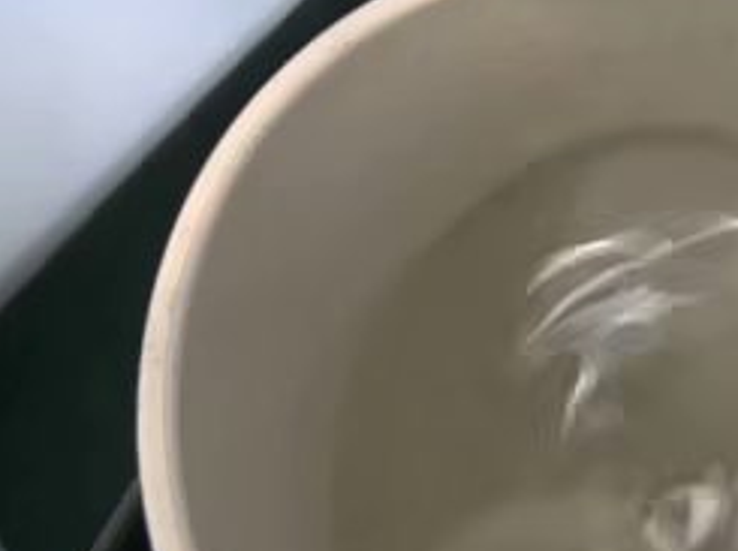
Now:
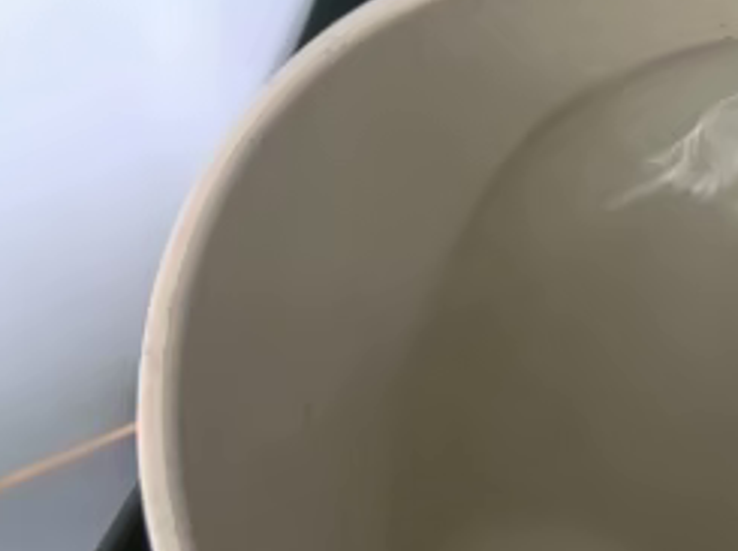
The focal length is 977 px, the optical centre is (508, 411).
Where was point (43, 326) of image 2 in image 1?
out of view
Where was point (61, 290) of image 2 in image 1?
out of view
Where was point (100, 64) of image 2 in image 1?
out of view
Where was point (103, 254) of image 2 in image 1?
out of view
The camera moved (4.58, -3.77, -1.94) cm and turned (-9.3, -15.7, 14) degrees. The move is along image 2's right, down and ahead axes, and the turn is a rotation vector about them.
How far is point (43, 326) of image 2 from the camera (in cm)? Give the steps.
Match in image 1: out of view, so can't triangulate
Estimated depth ≈ 34.2 cm
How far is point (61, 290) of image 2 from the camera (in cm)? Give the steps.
Match in image 1: out of view, so can't triangulate
Estimated depth ≈ 33.4 cm
